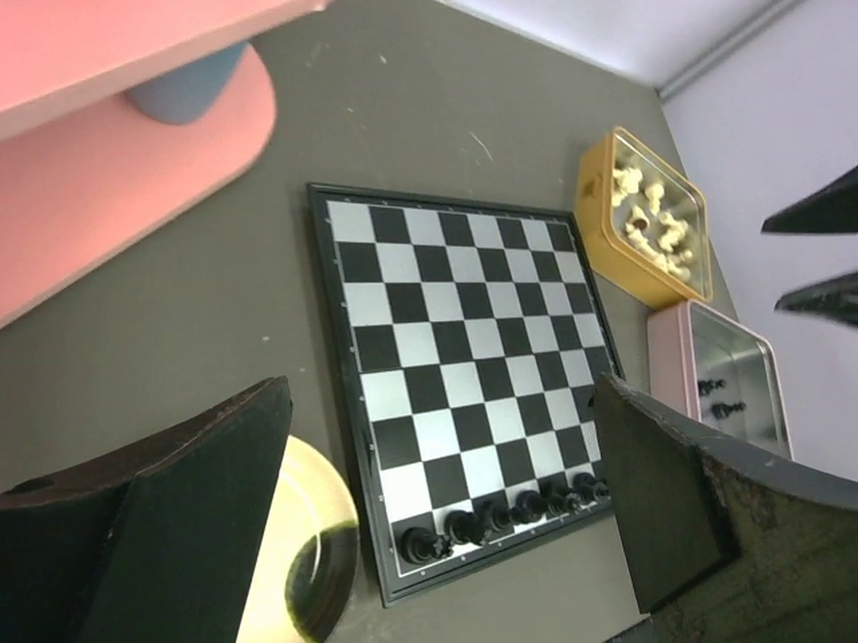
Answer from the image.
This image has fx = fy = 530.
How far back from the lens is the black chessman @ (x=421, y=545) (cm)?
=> Looks like 35.4 centimeters.
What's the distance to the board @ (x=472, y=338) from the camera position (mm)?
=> 452 millimeters.
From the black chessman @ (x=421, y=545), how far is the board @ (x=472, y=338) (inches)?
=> 6.9 inches
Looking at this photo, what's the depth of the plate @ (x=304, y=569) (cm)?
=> 33.4 centimeters, roughly.
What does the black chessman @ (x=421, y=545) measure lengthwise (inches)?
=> I'd put the black chessman @ (x=421, y=545) at 1.4 inches.
